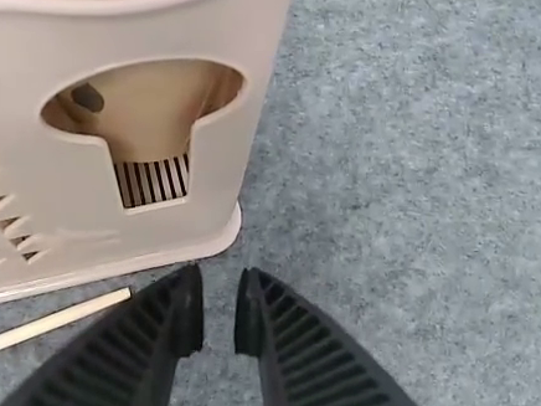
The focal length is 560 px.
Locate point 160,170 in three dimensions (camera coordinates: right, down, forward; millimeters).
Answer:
(-37, -11, 185)

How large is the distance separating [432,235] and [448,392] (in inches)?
2.73

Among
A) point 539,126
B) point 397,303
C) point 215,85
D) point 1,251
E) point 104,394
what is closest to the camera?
point 104,394

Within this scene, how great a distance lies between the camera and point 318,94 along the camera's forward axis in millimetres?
291

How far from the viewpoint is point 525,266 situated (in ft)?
0.861

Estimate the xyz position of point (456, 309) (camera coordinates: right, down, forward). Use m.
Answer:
(0.081, 0.046, 0.249)

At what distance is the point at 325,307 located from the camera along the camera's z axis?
0.242m

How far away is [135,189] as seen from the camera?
0.187m

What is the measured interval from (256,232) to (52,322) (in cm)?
9.3

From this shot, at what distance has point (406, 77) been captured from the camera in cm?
30.3

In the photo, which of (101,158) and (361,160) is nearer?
(101,158)

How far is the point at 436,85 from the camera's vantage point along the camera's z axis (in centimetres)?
30.3

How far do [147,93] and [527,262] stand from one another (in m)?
0.200

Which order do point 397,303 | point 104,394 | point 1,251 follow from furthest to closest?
point 397,303 → point 1,251 → point 104,394

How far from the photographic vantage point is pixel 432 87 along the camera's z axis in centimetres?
30.2

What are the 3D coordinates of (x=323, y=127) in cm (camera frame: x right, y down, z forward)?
(2.7, -3.8, 28.2)

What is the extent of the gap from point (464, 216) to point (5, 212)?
20.1 centimetres

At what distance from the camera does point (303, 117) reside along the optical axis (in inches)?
11.17

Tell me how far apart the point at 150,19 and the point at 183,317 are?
63 millimetres

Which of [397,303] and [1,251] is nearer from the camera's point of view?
[1,251]

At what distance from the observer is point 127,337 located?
0.108 metres

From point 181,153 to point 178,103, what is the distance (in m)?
0.031

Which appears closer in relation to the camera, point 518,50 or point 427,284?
point 427,284
